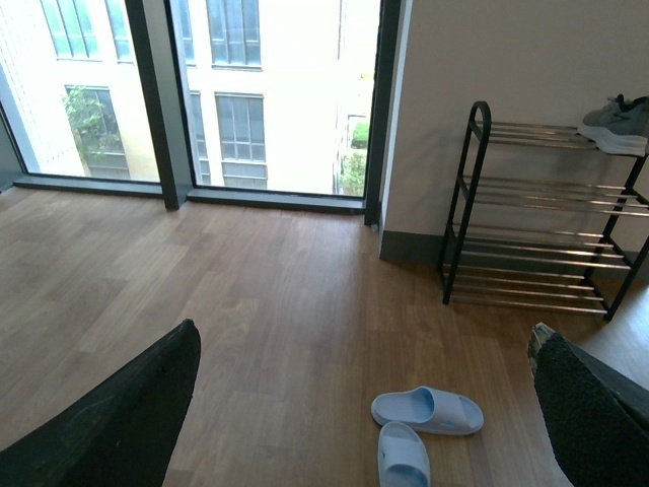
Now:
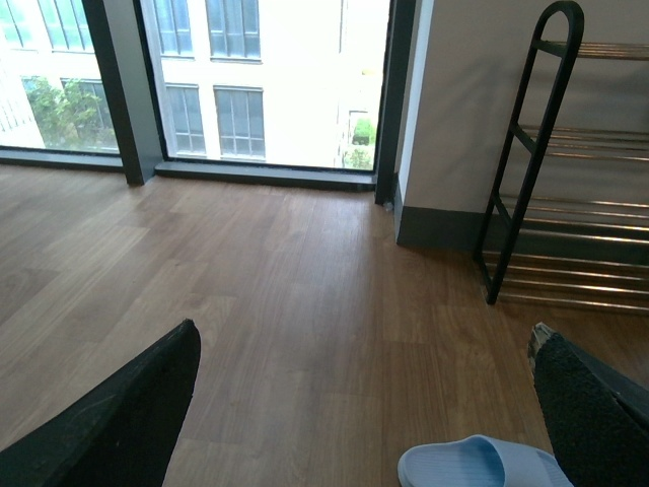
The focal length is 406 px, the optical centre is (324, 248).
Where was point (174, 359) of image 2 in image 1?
on the gripper
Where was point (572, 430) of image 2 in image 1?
on the gripper
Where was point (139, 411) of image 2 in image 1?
on the gripper
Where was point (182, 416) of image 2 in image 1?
on the gripper
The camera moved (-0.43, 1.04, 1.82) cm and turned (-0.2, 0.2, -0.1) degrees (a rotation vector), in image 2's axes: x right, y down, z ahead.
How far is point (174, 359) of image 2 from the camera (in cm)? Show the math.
In image 1: it moves with the camera, so can't triangulate
Depth ≈ 8.5 cm
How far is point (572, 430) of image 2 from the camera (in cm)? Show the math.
In image 1: it moves with the camera, so can't triangulate
Depth ≈ 8.1 cm
